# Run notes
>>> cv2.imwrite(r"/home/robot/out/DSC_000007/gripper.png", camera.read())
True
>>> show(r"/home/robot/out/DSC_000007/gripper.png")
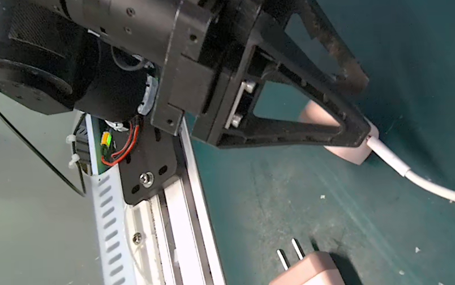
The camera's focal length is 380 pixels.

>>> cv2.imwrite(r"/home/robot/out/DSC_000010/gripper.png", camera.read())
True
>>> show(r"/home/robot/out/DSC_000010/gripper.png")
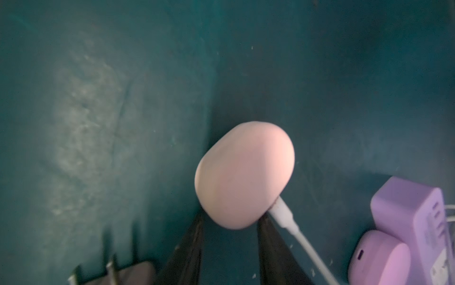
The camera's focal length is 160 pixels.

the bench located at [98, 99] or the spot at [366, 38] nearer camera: The bench located at [98, 99]
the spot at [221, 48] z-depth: 4.0 inches
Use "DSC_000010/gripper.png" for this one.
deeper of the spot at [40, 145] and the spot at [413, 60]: The spot at [413, 60]
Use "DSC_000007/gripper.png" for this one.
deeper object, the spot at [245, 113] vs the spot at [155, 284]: The spot at [155, 284]
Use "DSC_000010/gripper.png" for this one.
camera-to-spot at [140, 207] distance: 3.5 inches
